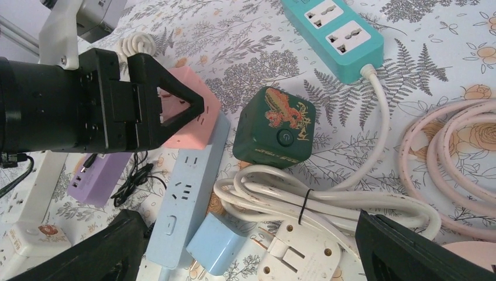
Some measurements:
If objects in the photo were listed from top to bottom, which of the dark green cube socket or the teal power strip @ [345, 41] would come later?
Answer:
the dark green cube socket
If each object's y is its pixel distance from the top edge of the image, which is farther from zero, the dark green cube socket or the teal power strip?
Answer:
the dark green cube socket
